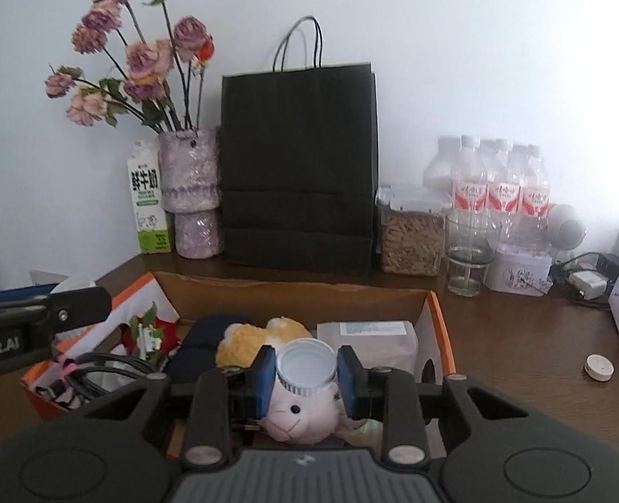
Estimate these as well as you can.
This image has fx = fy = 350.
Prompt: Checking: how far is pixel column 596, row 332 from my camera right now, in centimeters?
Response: 35.0 centimeters.

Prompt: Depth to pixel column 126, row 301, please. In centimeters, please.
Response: 34.5 centimeters.

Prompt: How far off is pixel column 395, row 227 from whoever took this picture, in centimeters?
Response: 52.1 centimeters.

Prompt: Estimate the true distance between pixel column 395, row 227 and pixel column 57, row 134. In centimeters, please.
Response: 95.7 centimeters.

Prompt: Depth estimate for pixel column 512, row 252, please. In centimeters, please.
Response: 46.9 centimeters.

